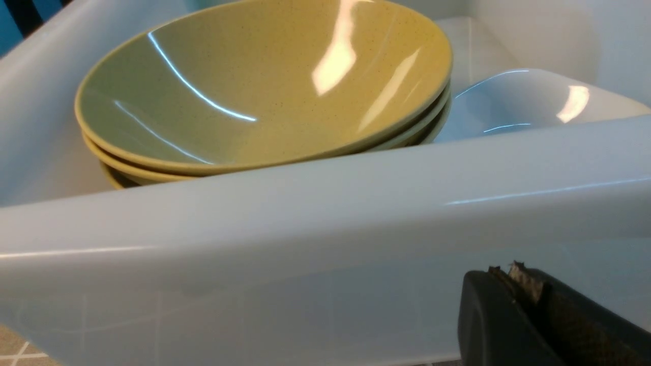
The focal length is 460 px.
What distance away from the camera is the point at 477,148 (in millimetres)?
146

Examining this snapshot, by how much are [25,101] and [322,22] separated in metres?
0.23

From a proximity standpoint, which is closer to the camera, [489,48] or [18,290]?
[18,290]

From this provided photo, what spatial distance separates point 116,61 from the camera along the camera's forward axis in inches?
11.91

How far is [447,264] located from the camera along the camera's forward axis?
0.479 feet

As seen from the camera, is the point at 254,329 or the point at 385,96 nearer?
the point at 254,329

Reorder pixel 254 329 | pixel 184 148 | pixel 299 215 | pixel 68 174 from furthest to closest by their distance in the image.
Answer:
pixel 184 148
pixel 68 174
pixel 254 329
pixel 299 215

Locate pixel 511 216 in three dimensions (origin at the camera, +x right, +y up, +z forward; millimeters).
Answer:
(52, -8, 132)

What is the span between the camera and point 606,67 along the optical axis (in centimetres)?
36.2

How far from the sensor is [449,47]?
28.9 centimetres

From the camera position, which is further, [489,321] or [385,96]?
[385,96]

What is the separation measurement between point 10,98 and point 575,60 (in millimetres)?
418

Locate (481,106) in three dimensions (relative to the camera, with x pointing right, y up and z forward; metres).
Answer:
(0.123, 0.066, 0.369)

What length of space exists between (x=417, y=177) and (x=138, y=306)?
0.331 feet

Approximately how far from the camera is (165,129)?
314 mm

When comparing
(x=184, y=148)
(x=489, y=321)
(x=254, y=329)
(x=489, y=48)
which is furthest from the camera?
(x=489, y=48)

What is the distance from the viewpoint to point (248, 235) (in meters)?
0.14

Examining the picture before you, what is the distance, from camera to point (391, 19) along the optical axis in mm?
358

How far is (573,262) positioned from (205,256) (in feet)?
0.38

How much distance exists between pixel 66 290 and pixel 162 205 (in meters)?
0.04

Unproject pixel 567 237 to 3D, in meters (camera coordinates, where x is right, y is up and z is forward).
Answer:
(0.071, -0.014, 0.137)

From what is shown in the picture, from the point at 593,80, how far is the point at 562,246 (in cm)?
30.1

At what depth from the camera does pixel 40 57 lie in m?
0.26
